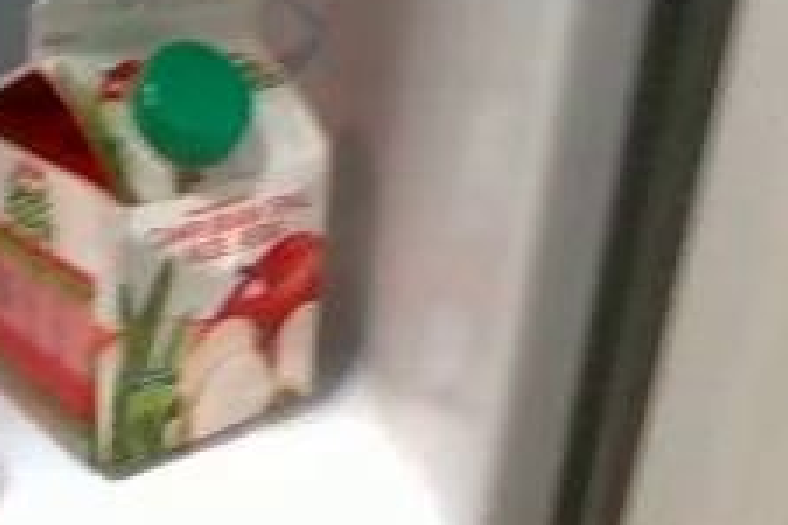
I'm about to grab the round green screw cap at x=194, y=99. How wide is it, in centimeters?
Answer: 2.8 cm
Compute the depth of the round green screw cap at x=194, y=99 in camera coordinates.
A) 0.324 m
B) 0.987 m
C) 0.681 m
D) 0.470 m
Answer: A)
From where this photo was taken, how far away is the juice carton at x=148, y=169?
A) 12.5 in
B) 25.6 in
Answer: A)
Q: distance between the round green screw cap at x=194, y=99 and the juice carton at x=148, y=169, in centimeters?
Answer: 2.0 cm
